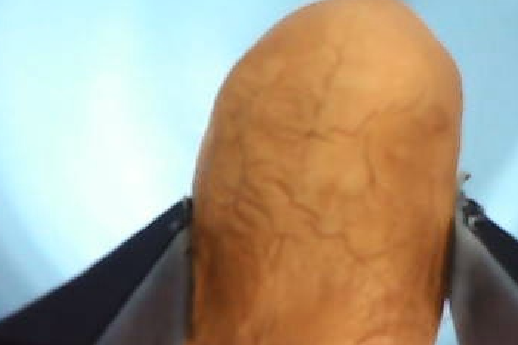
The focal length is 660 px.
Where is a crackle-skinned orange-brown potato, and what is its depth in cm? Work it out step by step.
Pixel: (328, 168)
Edges: (194, 206), (449, 229)
Size in pixels = sqrt((449 - 194)**2 + (229 - 206)**2) = 256 px
Physical size ~ 4.4 cm
Depth = focal length * physical size / size in pixels = 660 * 4.4 / 256 = 11.3 cm
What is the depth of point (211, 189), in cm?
11.2
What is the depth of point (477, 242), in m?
0.110
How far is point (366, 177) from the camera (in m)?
0.104
